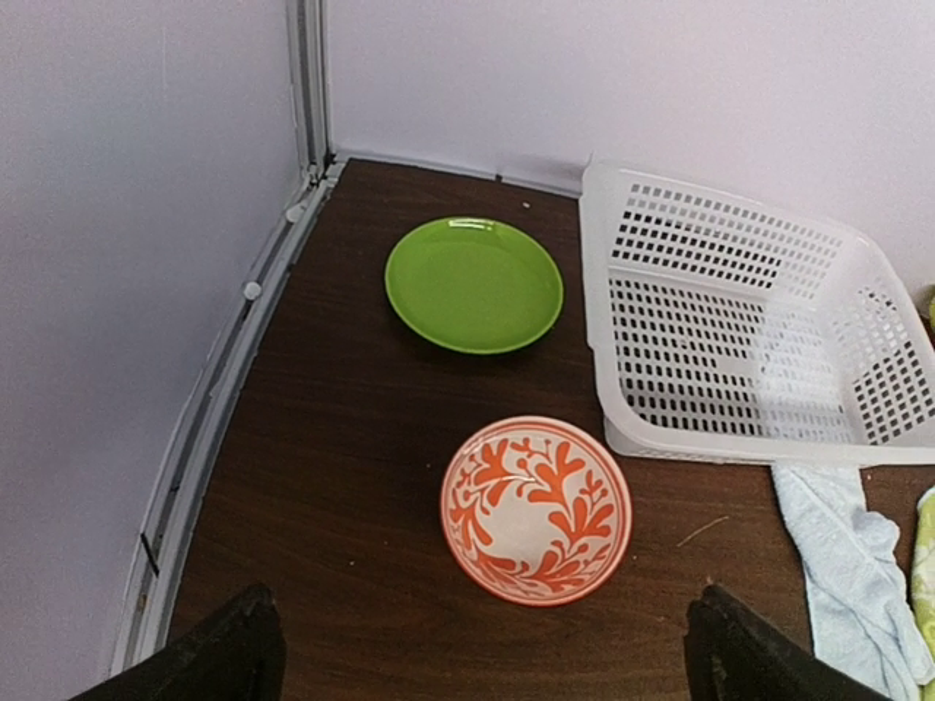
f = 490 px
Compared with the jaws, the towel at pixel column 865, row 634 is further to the right in the image.
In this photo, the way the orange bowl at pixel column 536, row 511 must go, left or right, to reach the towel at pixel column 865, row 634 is right.
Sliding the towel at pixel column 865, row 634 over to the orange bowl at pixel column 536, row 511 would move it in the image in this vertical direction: up.
